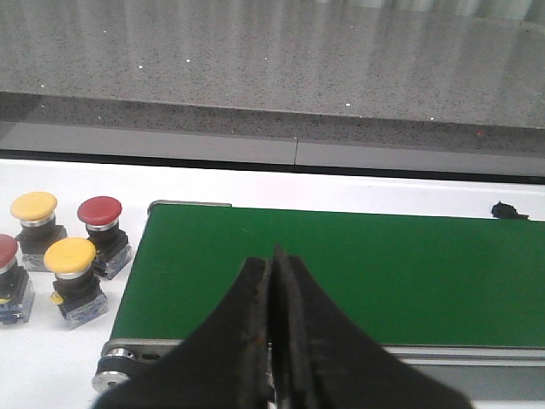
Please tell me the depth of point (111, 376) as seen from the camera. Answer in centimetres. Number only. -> 27.9
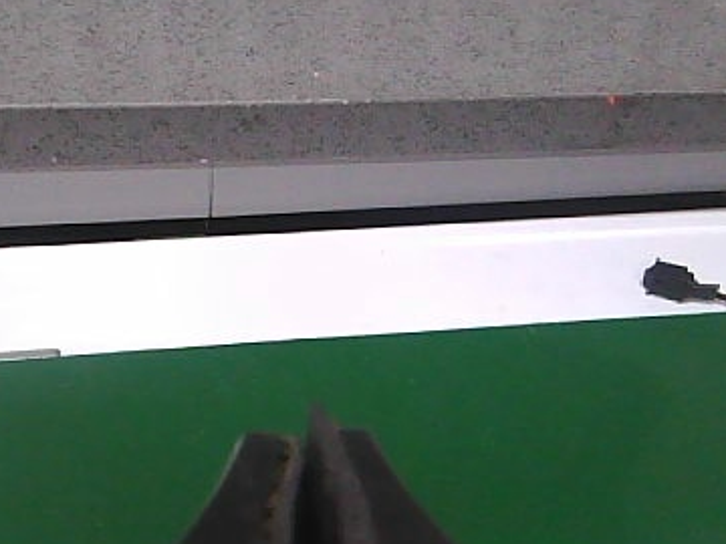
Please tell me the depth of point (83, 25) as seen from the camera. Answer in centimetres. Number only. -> 59.7
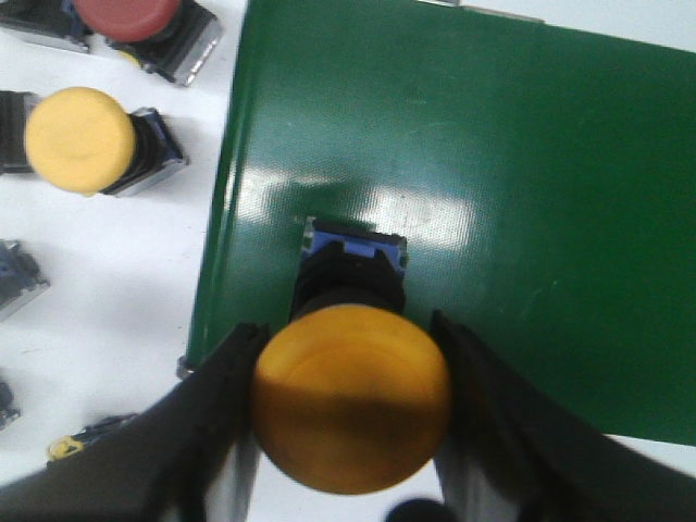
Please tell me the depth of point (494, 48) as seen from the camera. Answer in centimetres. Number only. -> 19.9
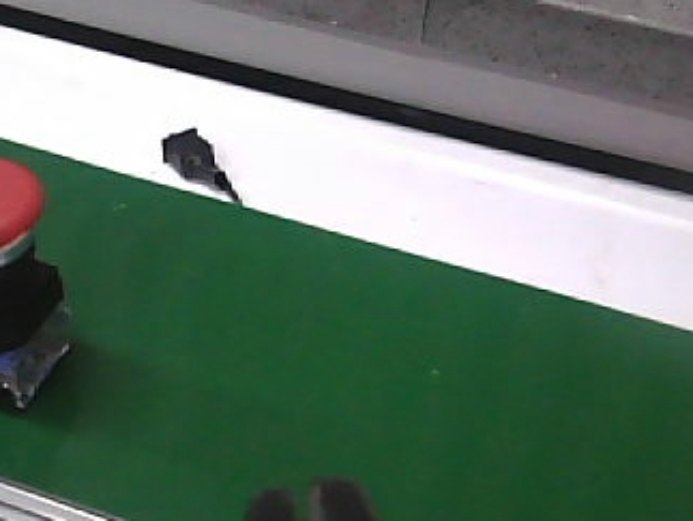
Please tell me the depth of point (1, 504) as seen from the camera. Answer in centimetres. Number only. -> 32.1
